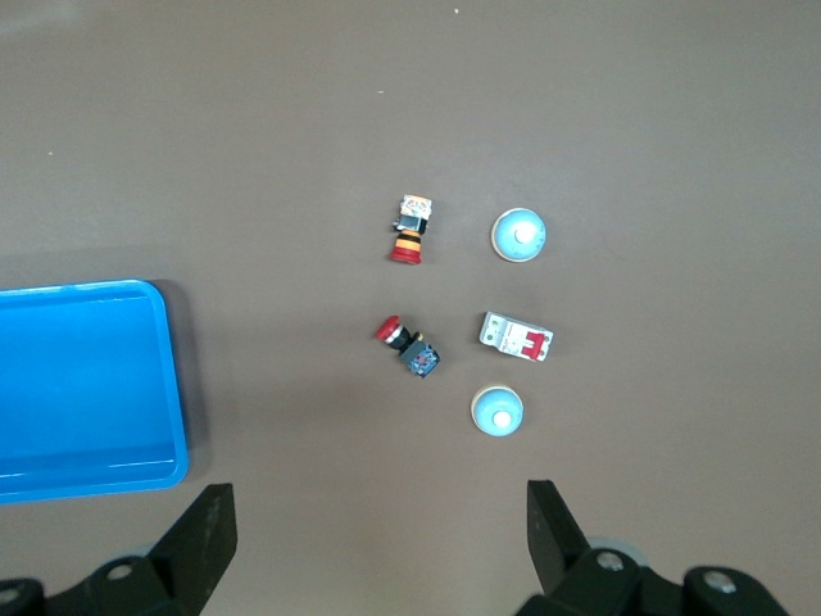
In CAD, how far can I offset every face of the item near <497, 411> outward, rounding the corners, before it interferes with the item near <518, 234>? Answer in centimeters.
15.7
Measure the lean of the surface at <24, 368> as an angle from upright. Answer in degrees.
89
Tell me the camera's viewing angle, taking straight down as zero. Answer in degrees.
7
